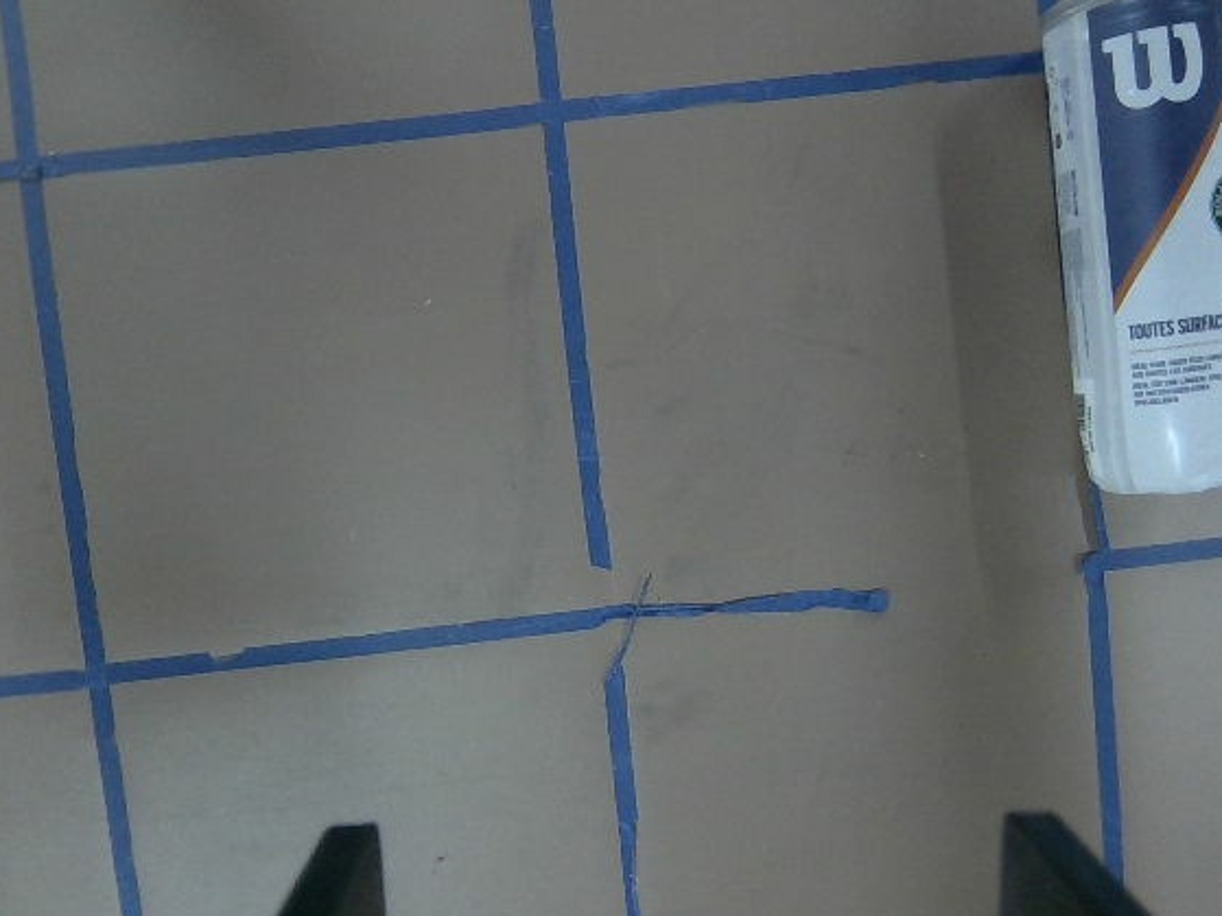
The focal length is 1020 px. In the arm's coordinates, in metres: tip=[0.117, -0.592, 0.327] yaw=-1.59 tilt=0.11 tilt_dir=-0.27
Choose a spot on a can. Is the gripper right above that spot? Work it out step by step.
Can: pixel (1137, 47)
Going straight down, the gripper lands at: (620, 589)
Error right in the picture ≈ 0.214 m
Error up in the picture ≈ 0.224 m
Picture right, in the arm's axes = (cos(yaw), sin(yaw)) = (cos(-1.59), sin(-1.59)) = (-0.019, -1.000)
Picture up, in the arm's axes = (-sin(yaw), cos(yaw)) = (1.000, -0.019)
Move = error right * picture right + error up * picture up = 0.214 * (-0.019, -1.000) + 0.224 * (1.000, -0.019) = (0.220, -0.218) m
Goal = tip + move = (0.117, -0.592) + (0.220, -0.218) = (0.337, -0.810) m
Distance to move = sqrt(0.220^2 + (-0.218)^2) = 0.310 m
Lined up (within 0.02 m)? 0.310 >= 0.02, so no
